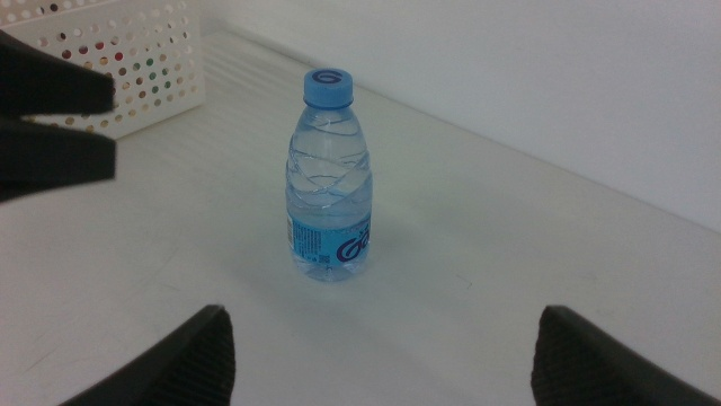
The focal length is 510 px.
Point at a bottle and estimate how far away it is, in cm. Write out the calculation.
Pixel: (328, 176)
Edges: (285, 175), (372, 175)
Size in the image = 372 - 285 = 87 px
Physical size ≈ 6.2 cm
Distance from the camera = focal length × physical size / size in the image = 510 × 6.2 / 87 = 36.3 cm
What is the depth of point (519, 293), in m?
0.408
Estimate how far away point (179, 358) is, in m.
0.090
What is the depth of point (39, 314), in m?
0.377
